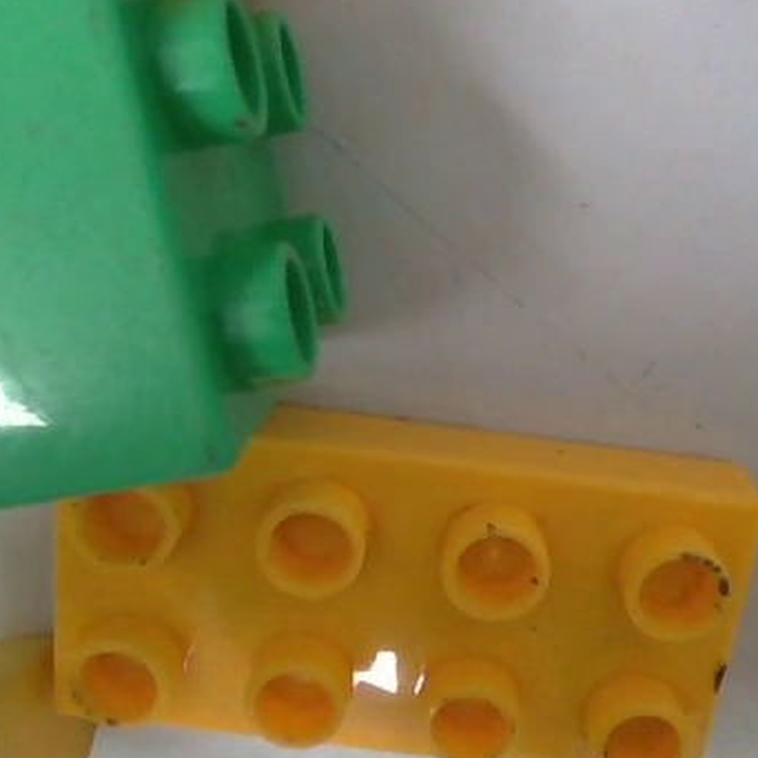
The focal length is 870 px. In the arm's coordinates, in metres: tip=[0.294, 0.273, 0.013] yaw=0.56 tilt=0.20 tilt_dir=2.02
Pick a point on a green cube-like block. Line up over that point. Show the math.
Green cube-like block: pixel (38, 282)
Spot straight below the gripper: (473, 672)
Gap right in the picture ~ -0.026 m
Gap up in the picture ~ 0.048 m
Picture right, in the arm's axes = (cos(yaw), sin(yaw)) = (cos(0.56), sin(0.56)) = (0.847, 0.531)
Picture up, in the arm's axes = (-sin(yaw), cos(yaw)) = (-0.531, 0.847)
Move = gap right * picture right + gap up * picture up = -0.026 * (0.847, 0.531) + 0.048 * (-0.531, 0.847) = (-0.048, 0.027) m
New position = tip + move = (0.294, 0.273) + (-0.048, 0.027) = (0.246, 0.300) m
Length of the move = sqrt((-0.048)**2 + 0.027**2) = 0.055 m
Lined up before the move (within 0.02 m)? 0.055 >= 0.02, so no
